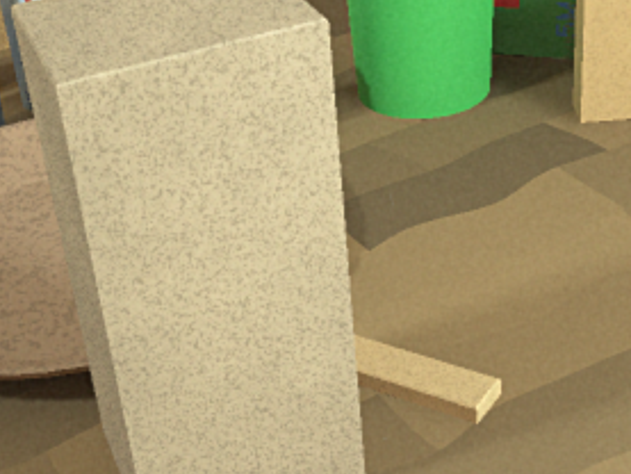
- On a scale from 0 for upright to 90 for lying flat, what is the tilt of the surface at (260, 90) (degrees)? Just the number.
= 0
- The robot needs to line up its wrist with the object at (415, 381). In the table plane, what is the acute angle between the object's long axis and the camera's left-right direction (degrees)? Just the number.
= 32
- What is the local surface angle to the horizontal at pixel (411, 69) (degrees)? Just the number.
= 88
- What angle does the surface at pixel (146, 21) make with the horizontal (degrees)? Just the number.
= 0
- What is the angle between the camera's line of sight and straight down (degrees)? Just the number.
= 58
